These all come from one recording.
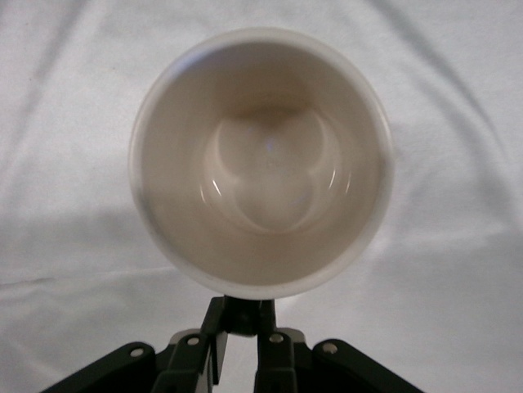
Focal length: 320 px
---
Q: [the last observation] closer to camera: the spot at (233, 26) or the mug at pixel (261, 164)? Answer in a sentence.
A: The mug at pixel (261, 164) is closer.
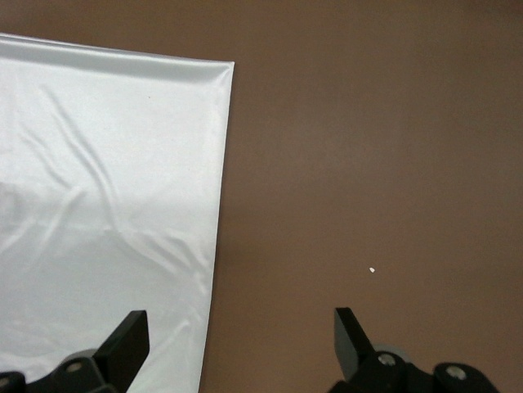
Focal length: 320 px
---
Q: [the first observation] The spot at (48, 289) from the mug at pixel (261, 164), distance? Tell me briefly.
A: Approximately 26.0cm.
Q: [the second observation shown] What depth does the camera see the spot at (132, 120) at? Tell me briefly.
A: 57.8cm from the camera.
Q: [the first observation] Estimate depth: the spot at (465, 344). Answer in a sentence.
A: The camera is 29.3cm from the spot at (465, 344).
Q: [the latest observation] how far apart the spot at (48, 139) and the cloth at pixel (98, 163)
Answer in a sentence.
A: I'd say 10.2cm.
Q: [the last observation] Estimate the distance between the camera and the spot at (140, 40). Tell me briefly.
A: Looks like 56.7cm.
